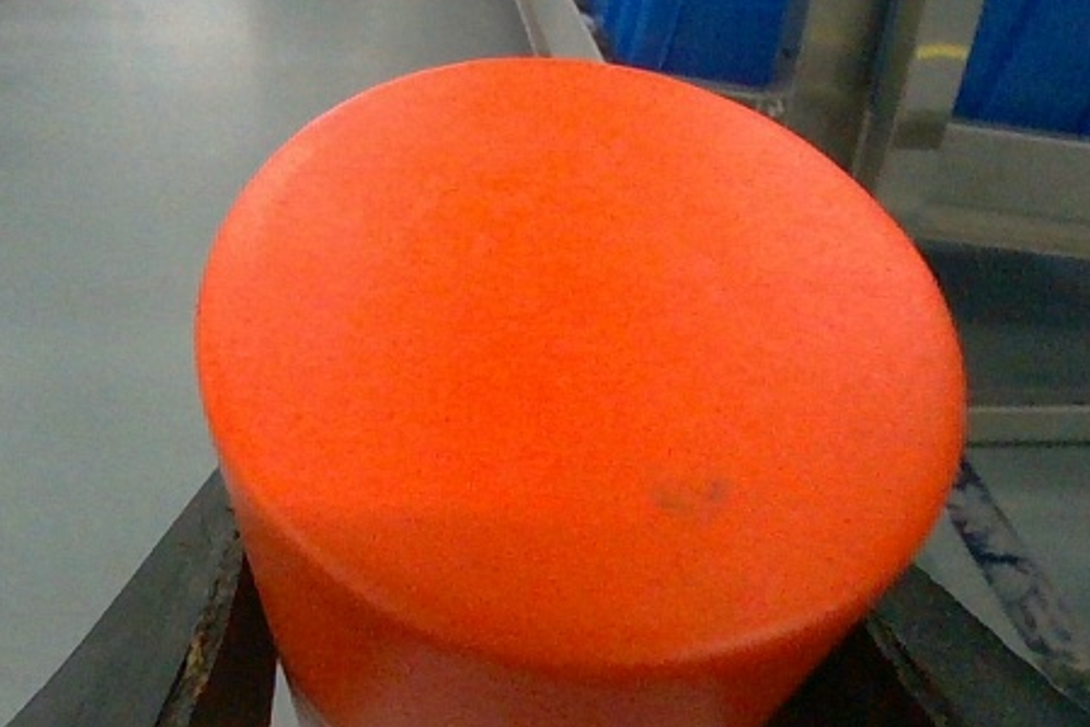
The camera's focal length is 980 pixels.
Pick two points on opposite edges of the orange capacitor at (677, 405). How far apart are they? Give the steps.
True size: about 5.0 cm
Edge pixels: (243, 535), (953, 323)
Size in pixels = sqrt((953 - 243)^2 + (535 - 323)^2) = 741 px
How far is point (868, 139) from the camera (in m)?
0.721
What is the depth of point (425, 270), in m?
0.063
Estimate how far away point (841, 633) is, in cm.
6.1
